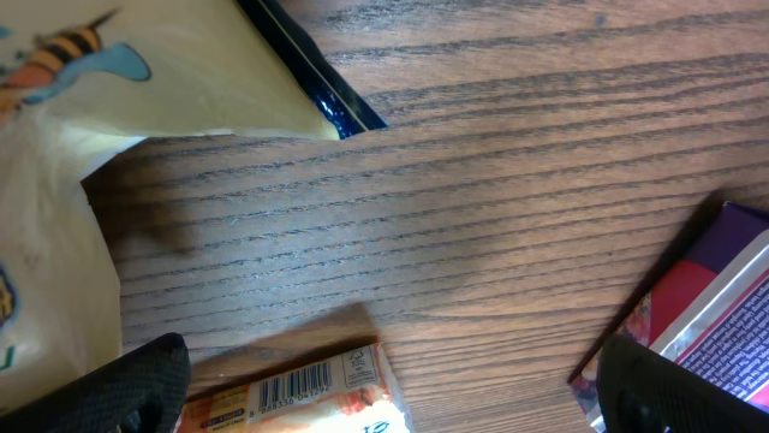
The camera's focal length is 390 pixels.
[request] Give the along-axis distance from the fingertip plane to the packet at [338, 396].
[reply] approx. 17 mm
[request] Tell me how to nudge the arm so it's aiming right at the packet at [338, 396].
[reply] 15 mm left, then 35 mm down
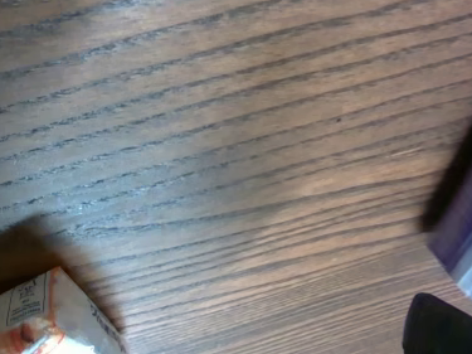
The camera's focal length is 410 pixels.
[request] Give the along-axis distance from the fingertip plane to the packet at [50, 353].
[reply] approx. 6 mm
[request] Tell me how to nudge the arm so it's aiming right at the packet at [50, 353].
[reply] 35 mm left, then 20 mm down
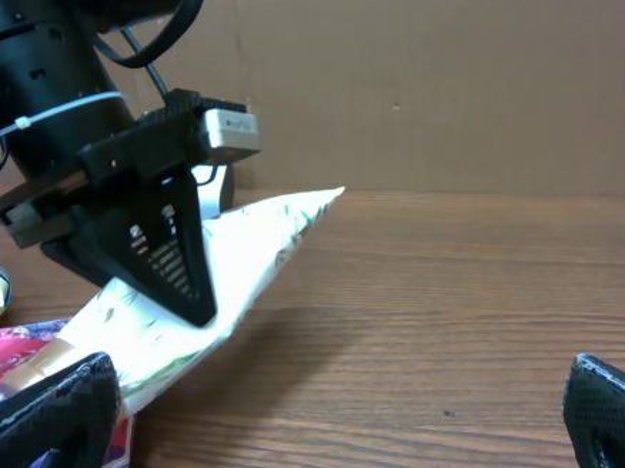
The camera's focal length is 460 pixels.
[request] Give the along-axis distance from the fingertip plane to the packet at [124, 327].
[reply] approx. 109 mm
